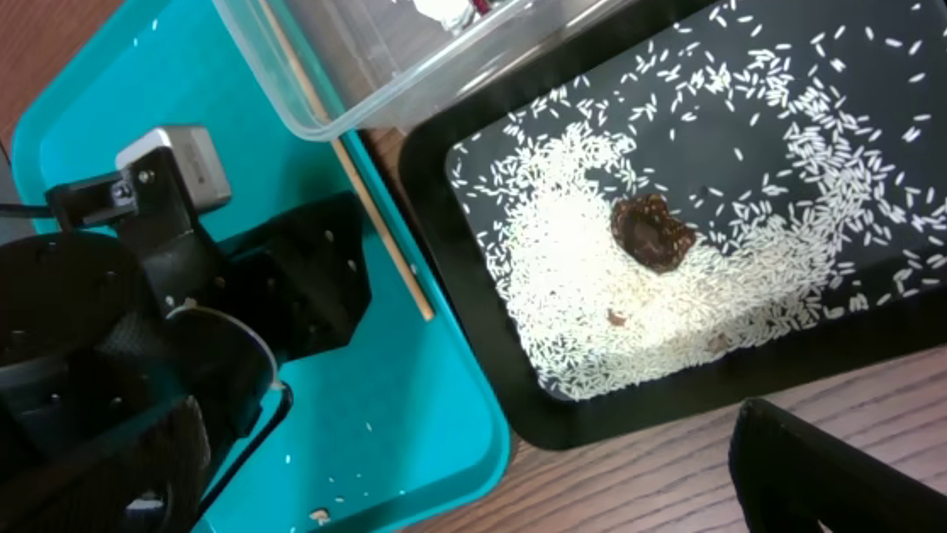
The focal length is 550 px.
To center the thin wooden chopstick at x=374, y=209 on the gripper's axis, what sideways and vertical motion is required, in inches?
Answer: It's 2.3 in left and 2.5 in down.
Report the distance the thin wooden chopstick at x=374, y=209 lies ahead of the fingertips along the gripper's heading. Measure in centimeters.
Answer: Close to 24.7 cm.
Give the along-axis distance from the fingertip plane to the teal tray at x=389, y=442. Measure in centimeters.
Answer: That'd be 20.1 cm.
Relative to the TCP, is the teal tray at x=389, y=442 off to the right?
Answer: No.
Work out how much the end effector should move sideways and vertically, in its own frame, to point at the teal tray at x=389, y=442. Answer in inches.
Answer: It's 2.1 in left and 8.3 in down.
